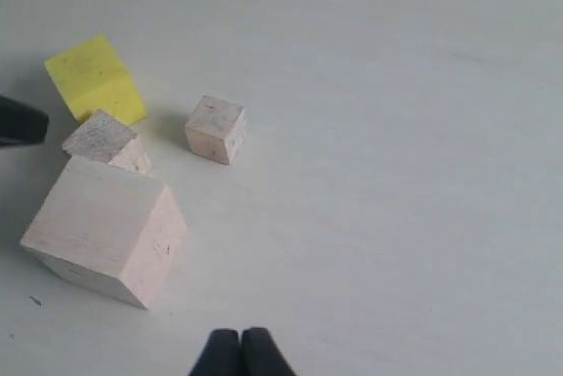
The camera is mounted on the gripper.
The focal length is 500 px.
The real width of the large pale wood cube seen at 106,230 is roughly 11 cm.
Out of the large pale wood cube seen at 106,230 and the yellow cube seen at 93,81, the one further from the camera is the yellow cube.
Width-wise, the smallest bare wood cube seen at 216,128 comes in at 5 cm.
The camera is separated from the smaller bare wood cube seen at 104,140 by 41 cm.
